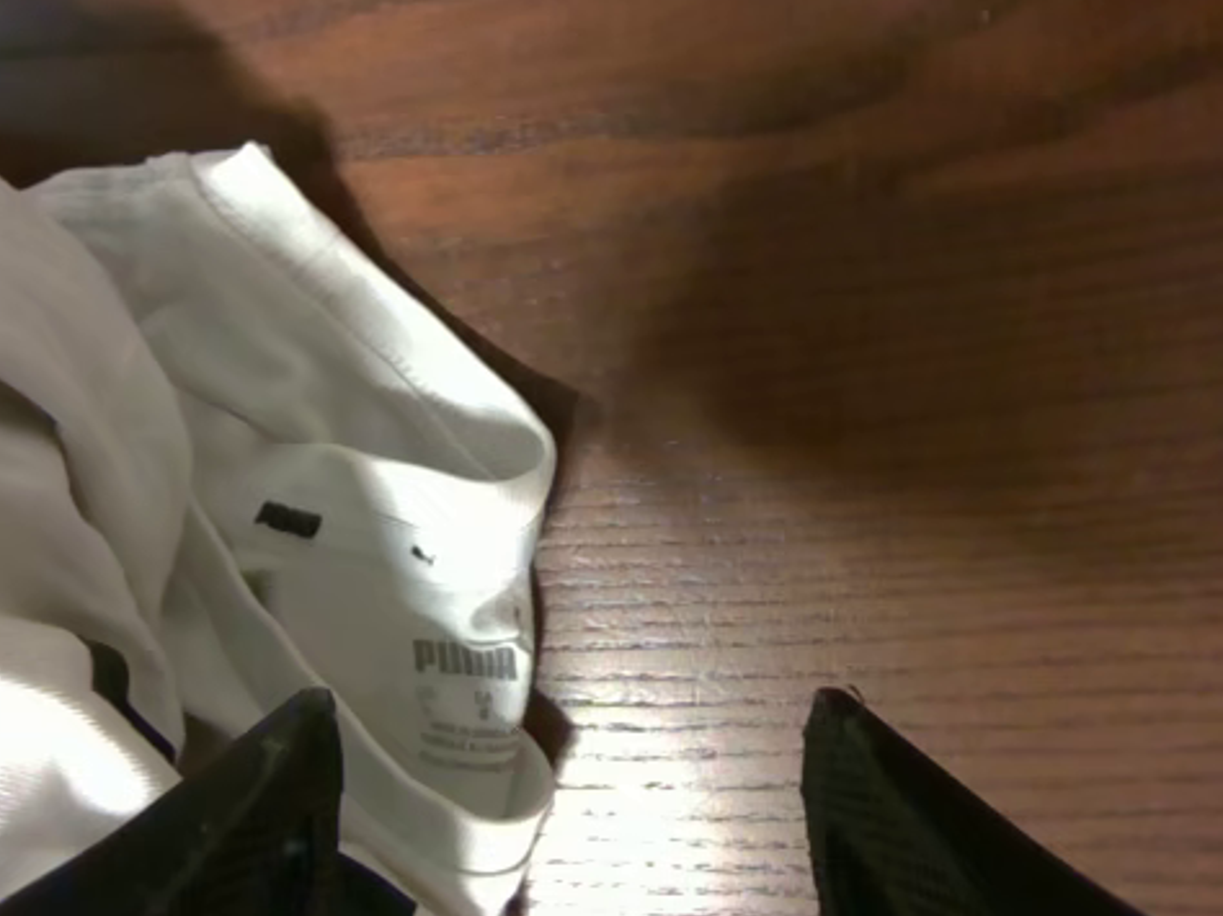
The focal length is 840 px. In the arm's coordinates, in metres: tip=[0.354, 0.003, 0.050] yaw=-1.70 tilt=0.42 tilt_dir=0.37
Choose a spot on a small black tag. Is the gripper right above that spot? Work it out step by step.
Small black tag: at (287, 519)
Where the gripper would land: (641, 620)
Offset right in the image ≈ -0.066 m
Offset up in the image ≈ 0.018 m
Image right, in the arm's axes = (cos(yaw), sin(yaw)) = (cos(-1.70), sin(-1.70)) = (-0.129, -0.992)
Image up, in the arm's axes = (-sin(yaw), cos(yaw)) = (0.992, -0.129)
Move = offset right · image right + offset up · image up = -0.066 · (-0.129, -0.992) + 0.018 · (0.992, -0.129) = (0.026, 0.063) m
New position = tip + move = (0.354, 0.003) + (0.026, 0.063) = (0.380, 0.066) m
Length of the move = √(0.026² + 0.063²) = 0.068 m
Lined up (within 0.02 m)? 0.068 ≥ 0.02, so no
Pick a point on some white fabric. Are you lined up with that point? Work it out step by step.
White fabric: at (52, 390)
Where the gripper would land: (641, 620)
Offset right in the image ≈ -0.086 m
Offset up in the image ≈ 0.041 m
Image right, in the arm's axes = (cos(yaw), sin(yaw)) = (cos(-1.70), sin(-1.70)) = (-0.129, -0.992)
Image up, in the arm's axes = (-sin(yaw), cos(yaw)) = (0.992, -0.129)
Move = offset right · image right + offset up · image up = -0.086 · (-0.129, -0.992) + 0.041 · (0.992, -0.129) = (0.052, 0.080) m
New position = tip + move = (0.354, 0.003) + (0.052, 0.080) = (0.406, 0.083) m
Length of the move = √(0.052² + 0.080²) = 0.095 m
Lined up (within 0.02 m)? 0.095 ≥ 0.02, so no
